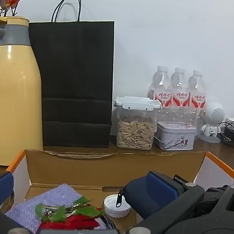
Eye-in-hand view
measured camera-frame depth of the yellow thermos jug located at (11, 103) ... 36.1 centimetres
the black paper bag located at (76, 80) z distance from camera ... 50.8 centimetres
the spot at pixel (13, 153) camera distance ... 37.9 centimetres
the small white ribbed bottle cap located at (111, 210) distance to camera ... 26.6 centimetres
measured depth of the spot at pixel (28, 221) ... 16.7 centimetres
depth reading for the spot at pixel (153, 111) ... 52.7 centimetres
